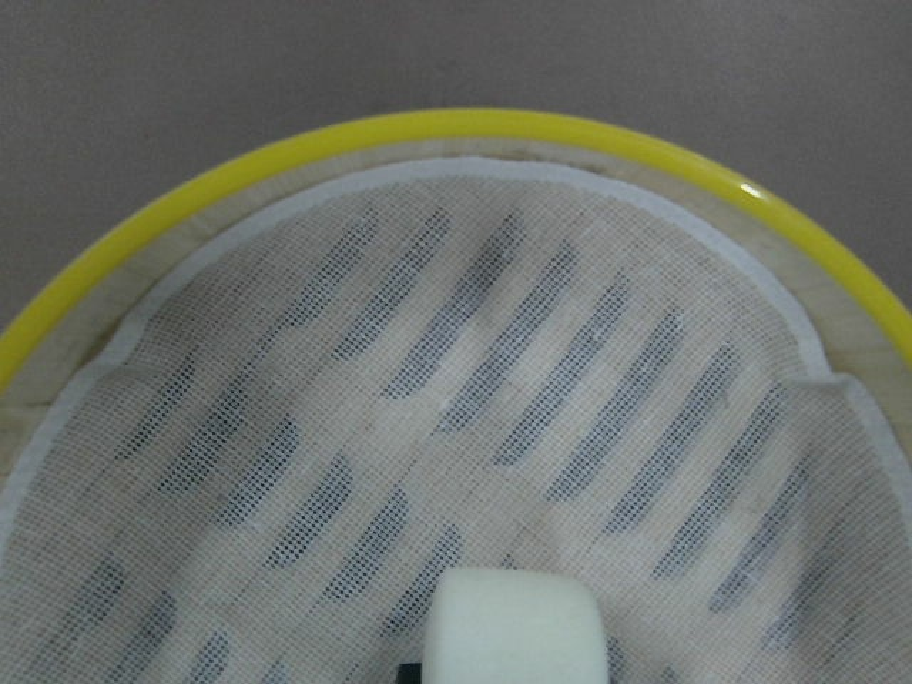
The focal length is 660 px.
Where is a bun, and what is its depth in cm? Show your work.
Pixel: (516, 627)
Edge pixels: (428, 625), (602, 625)
Size in the image = 602 − 428 = 174 px
Real size ≈ 3.1 cm
Depth = focal length × real size ÷ size in the image = 660 × 3.1 ÷ 174 = 11.8 cm
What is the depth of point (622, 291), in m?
0.161
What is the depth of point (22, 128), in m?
0.185
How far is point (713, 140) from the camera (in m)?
0.194
